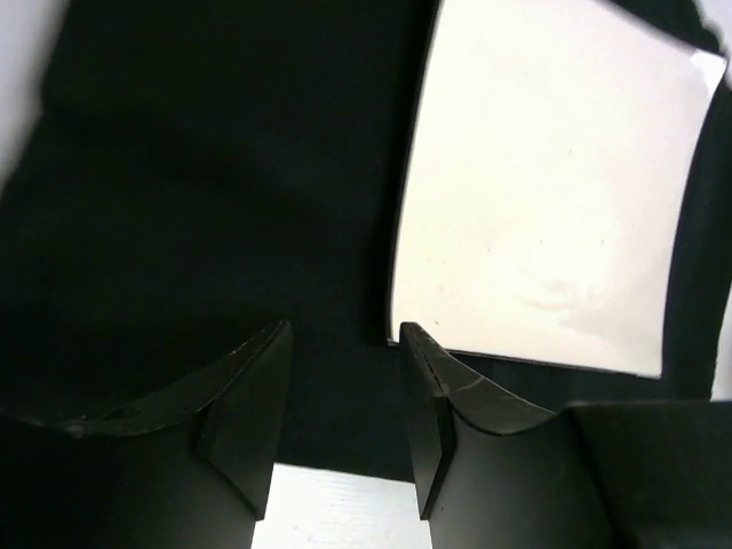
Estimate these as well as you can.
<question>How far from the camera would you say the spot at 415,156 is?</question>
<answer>Approximately 19.8 centimetres</answer>
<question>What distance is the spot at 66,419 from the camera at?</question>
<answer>Approximately 15.5 centimetres</answer>
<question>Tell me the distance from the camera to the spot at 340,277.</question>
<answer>Approximately 19.8 centimetres</answer>
